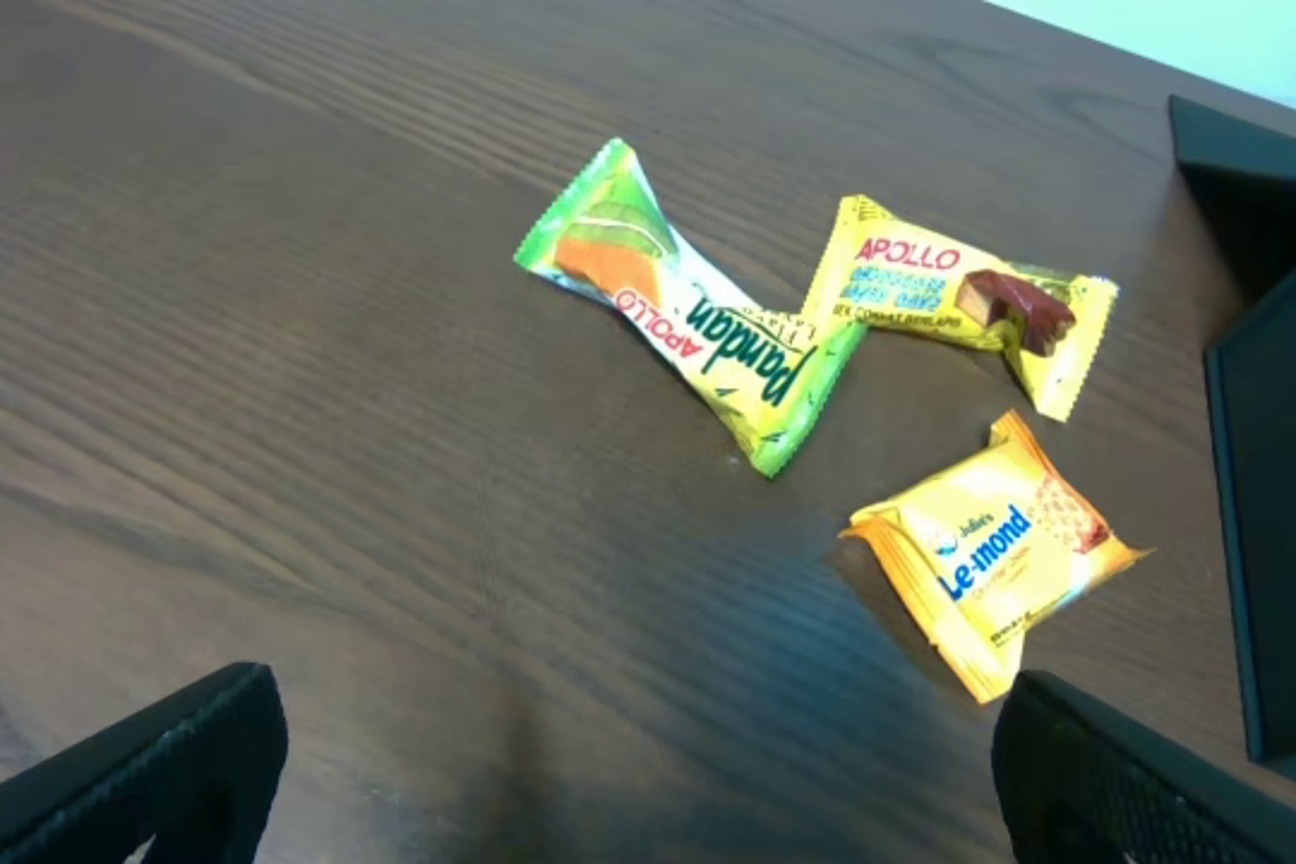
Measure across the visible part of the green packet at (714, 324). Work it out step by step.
Real size ≈ 12.0 cm
Edge pixels: (552, 201), (822, 406)
Apparent size = sqrt((822 - 552)^2 + (406 - 201)^2) = 339 px
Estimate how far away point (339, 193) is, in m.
0.30
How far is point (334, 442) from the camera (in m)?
0.23
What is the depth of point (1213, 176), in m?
0.40
